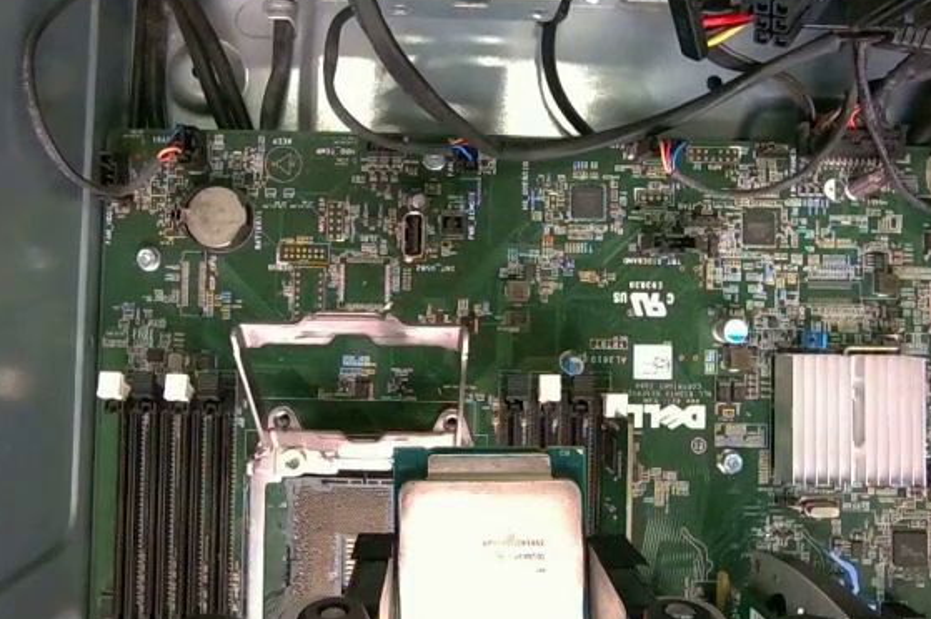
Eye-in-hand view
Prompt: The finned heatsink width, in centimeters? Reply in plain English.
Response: 4.7 centimeters

